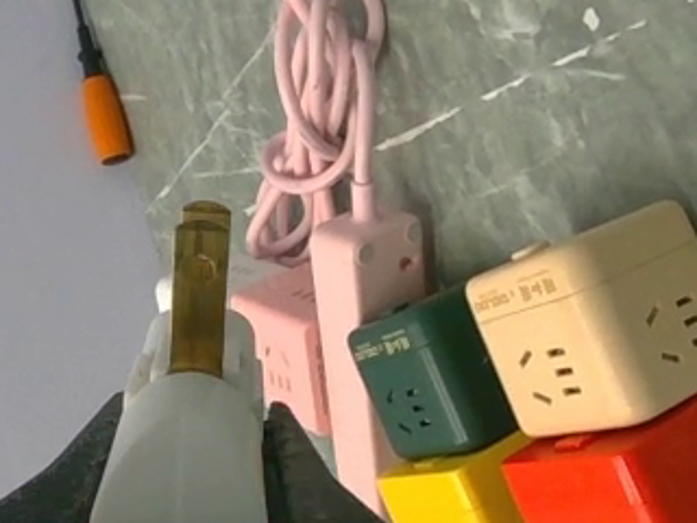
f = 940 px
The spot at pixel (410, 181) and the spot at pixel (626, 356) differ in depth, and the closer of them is the spot at pixel (626, 356).
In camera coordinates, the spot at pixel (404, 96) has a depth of 42.2 cm.
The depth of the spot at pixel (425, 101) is 41.1 cm.
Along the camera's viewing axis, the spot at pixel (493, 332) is 31.7 cm out.
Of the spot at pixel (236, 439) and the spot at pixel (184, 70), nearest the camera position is the spot at pixel (236, 439).
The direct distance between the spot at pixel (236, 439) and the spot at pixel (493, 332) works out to 22.9 cm.
